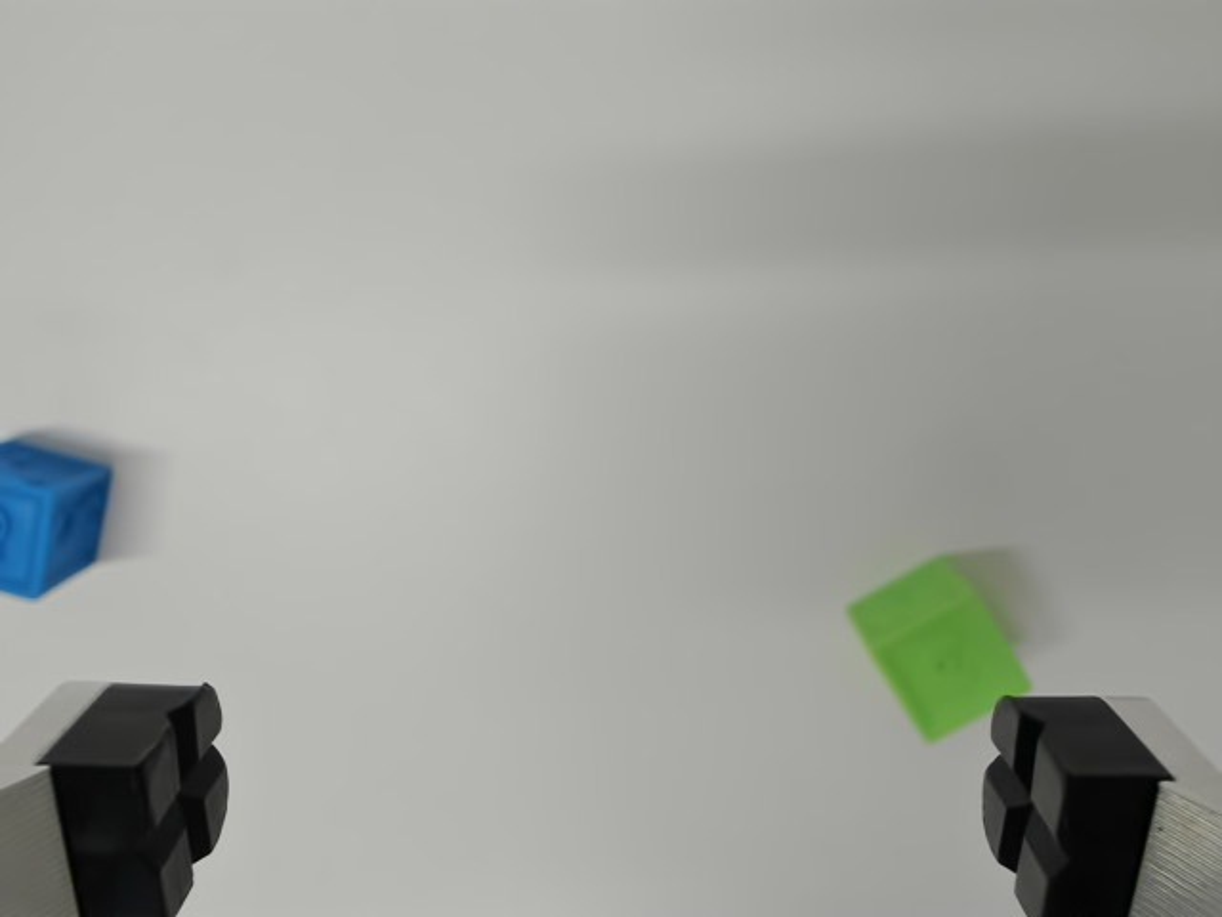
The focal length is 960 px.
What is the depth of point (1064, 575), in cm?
47.8
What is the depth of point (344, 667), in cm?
49.8
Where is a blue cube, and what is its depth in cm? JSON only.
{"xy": [48, 516], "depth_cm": 43.4}
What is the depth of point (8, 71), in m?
0.446
